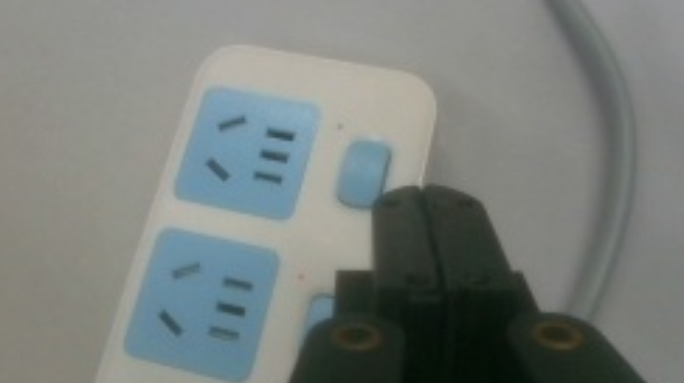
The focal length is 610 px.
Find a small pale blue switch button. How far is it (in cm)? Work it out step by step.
Location: (364, 170)
Edge pixels: (355, 208), (370, 142)
Size in the image = sqrt((370 - 355)^2 + (208 - 142)^2) = 68 px
Physical size: about 1.8 cm
Depth = focal length * physical size / size in the image = 610 * 1.8 / 68 = 16.1 cm
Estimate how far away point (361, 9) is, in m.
0.210
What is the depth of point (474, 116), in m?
0.196
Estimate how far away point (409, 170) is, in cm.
16.4
